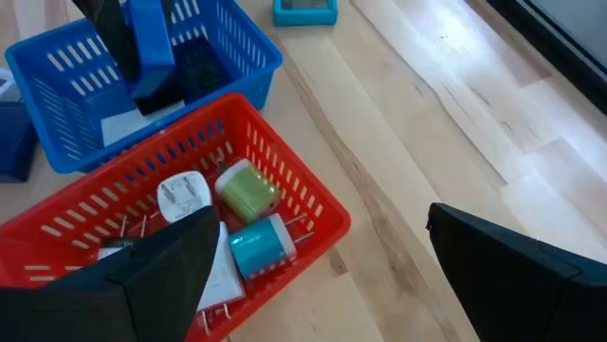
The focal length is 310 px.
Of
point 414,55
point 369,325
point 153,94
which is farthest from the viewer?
point 414,55

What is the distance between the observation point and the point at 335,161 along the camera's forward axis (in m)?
0.244

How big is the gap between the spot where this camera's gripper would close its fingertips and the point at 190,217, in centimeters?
4.8

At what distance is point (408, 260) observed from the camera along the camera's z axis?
21.4 cm

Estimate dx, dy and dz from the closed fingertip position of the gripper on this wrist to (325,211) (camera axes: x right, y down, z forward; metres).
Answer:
(0.002, 0.004, 0.066)

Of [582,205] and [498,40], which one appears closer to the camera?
[582,205]

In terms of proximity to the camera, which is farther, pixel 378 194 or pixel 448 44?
pixel 448 44

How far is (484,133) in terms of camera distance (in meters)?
0.261

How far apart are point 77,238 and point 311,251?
0.146 metres

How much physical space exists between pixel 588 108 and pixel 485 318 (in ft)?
0.995

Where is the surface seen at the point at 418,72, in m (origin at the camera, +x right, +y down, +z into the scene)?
(0.108, -0.091, 0.286)

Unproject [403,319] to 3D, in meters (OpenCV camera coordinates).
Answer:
(0.065, 0.096, 0.198)

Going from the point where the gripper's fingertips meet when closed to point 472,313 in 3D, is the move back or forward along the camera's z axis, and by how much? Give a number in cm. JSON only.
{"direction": "back", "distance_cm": 2.4}

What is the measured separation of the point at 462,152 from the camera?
0.252 m

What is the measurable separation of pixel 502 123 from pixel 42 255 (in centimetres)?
34.4

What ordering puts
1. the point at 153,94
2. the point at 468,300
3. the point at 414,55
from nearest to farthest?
the point at 468,300
the point at 153,94
the point at 414,55

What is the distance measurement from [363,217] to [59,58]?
0.816 ft

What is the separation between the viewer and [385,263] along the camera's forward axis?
21.2cm

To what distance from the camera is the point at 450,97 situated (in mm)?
276

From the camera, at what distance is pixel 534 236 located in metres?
0.226

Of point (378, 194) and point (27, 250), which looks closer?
point (27, 250)

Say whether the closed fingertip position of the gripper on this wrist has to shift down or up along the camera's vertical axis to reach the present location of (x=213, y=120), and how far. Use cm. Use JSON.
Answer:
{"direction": "up", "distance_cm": 5.1}

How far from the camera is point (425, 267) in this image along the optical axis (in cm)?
21.2

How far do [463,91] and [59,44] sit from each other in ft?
1.067

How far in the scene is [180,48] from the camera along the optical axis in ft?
0.883

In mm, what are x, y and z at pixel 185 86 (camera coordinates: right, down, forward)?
(-96, -69, 253)

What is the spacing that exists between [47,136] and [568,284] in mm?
236
